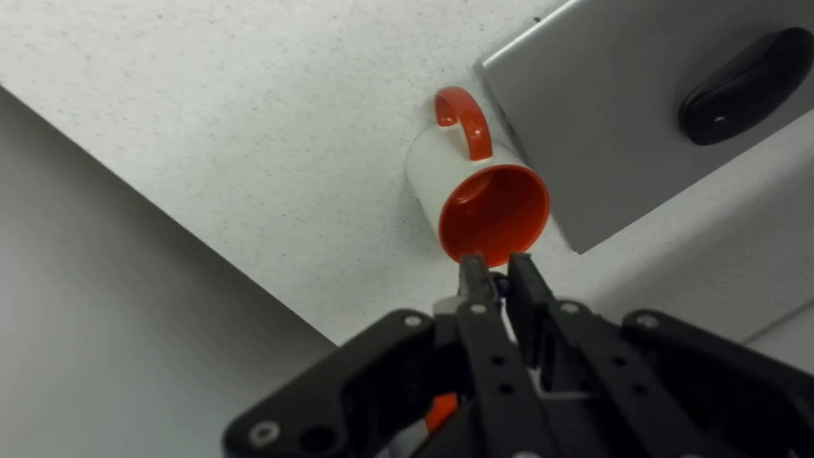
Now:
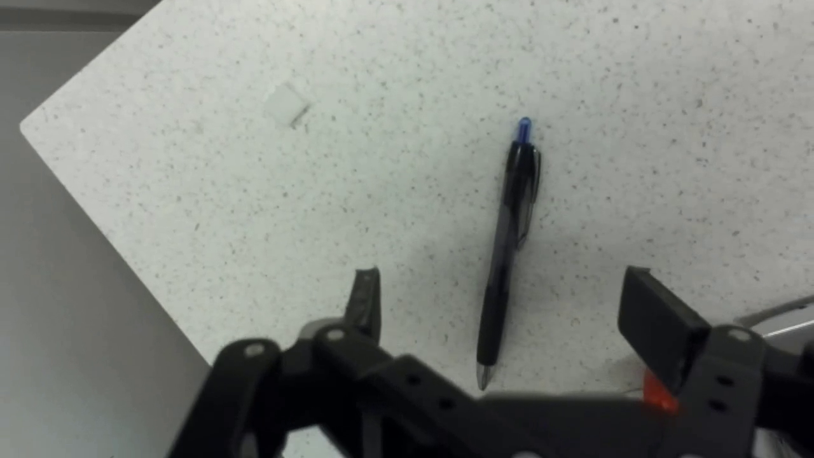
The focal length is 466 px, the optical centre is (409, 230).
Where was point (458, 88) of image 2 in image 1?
out of view
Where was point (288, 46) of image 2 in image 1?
out of view
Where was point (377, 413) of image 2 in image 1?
on the gripper
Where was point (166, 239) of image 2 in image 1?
[63, 74]
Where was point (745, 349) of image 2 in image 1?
on the gripper
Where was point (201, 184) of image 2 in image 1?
[86, 17]
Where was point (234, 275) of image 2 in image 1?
[134, 96]
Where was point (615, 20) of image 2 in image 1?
out of view
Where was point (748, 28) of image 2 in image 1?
out of view
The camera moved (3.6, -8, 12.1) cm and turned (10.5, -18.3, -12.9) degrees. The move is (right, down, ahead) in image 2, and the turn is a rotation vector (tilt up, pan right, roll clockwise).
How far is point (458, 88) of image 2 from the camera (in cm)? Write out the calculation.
In image 1: out of view, so can't triangulate
Depth ≈ 19.9 cm
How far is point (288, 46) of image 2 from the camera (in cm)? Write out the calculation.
In image 1: out of view, so can't triangulate
Depth ≈ 20.4 cm
